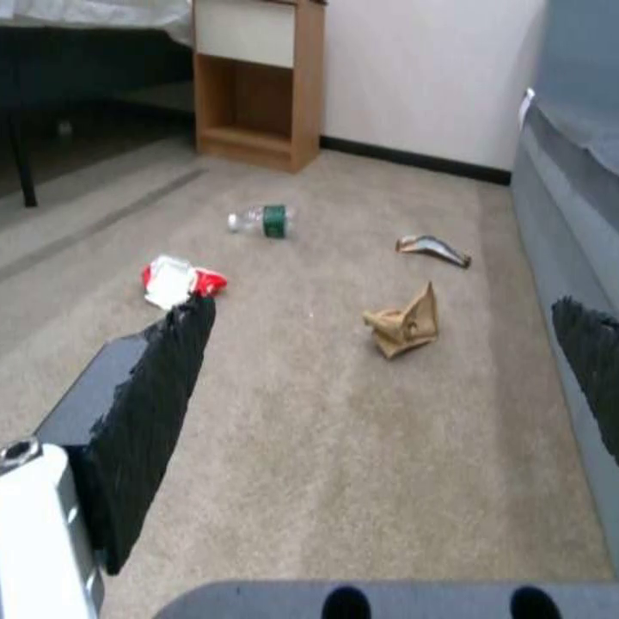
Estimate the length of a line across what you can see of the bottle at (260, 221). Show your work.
Physical size ~ 16.7 cm
Edge pixels: (228, 221), (291, 221)
Size in the image = 291 - 228 = 63 px
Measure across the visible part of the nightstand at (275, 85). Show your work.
Physical size ~ 49.5 cm
Edge pixels: (194, 85), (322, 85)
Size in the image = 322 - 194 = 128 px
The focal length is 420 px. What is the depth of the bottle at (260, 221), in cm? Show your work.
Distance = focal length * physical size / size in the image = 420 * 16.7 / 63 = 111.3 cm
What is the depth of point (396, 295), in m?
0.95
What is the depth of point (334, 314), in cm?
86.6
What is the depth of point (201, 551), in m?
0.45
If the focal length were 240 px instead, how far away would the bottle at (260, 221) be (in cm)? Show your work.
Distance = focal length * physical size / size in the image = 240 * 16.7 / 63 = 63.6 cm
